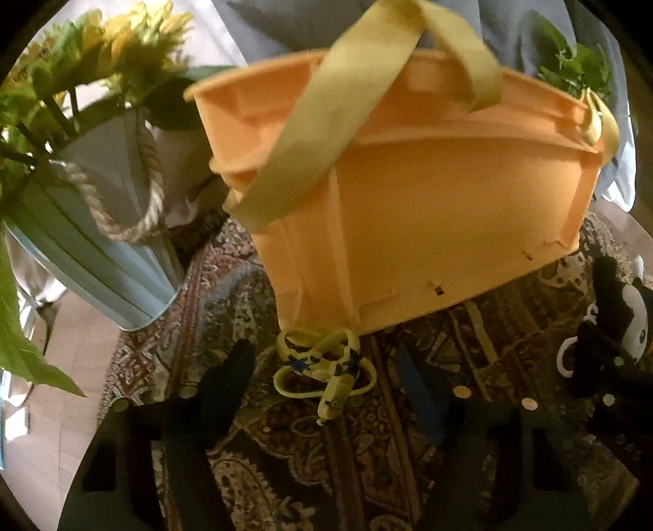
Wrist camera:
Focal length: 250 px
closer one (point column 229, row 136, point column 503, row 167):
point column 229, row 136
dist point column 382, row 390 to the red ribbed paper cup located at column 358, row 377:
no red ribbed paper cup in view
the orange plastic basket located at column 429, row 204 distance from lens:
0.101m
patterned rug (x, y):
column 229, row 294
